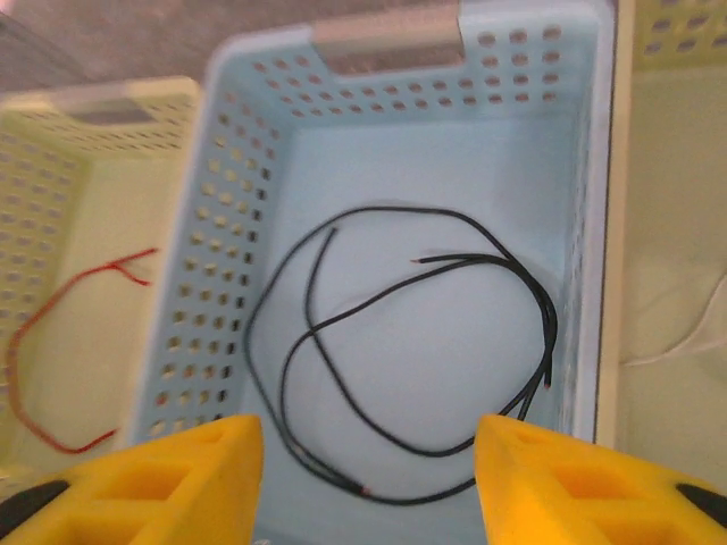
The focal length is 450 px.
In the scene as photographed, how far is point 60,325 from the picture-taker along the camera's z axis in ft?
1.217

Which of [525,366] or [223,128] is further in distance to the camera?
[223,128]

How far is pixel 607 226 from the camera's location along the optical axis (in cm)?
16.6

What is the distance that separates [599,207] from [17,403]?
1.451ft

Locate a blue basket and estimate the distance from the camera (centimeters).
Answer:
[567, 136], 25.6 centimeters

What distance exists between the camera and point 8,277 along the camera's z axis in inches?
13.80

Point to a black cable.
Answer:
[353, 310]

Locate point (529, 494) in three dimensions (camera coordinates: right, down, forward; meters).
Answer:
(0.024, 0.033, 0.064)

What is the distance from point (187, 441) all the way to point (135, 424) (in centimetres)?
17.6

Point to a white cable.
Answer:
(684, 343)

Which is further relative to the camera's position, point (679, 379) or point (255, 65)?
point (255, 65)

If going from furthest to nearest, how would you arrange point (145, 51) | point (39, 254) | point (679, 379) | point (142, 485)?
point (145, 51)
point (39, 254)
point (679, 379)
point (142, 485)

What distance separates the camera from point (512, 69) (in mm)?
230

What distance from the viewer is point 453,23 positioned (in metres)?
0.210

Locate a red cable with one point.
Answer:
(13, 385)

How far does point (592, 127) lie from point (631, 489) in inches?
5.98

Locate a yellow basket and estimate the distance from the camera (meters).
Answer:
[68, 148], 0.380 meters

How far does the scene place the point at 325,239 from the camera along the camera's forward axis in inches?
11.78

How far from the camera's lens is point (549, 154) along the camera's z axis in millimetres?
257

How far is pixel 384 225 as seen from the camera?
286 mm

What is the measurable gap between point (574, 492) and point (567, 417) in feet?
0.393

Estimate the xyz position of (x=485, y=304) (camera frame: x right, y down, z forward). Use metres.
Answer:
(0.067, 0.020, 0.252)
